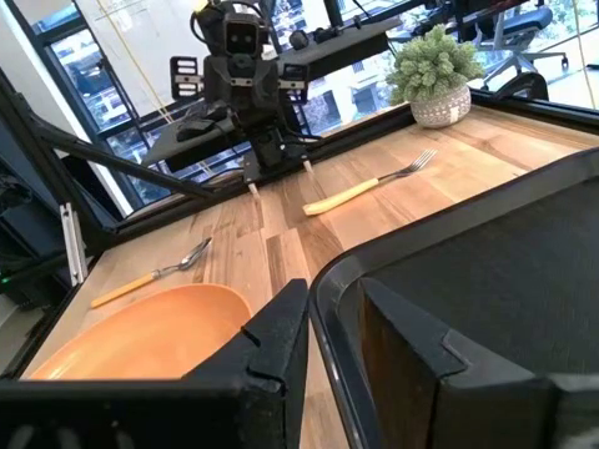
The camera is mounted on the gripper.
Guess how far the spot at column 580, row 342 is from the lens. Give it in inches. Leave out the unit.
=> 10.0
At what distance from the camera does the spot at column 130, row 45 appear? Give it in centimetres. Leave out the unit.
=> 300.3
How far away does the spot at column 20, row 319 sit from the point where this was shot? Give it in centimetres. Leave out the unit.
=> 257.6
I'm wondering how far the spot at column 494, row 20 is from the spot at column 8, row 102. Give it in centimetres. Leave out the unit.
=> 360.2
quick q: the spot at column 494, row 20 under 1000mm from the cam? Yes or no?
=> no
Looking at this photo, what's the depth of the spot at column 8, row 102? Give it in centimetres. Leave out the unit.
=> 62.8
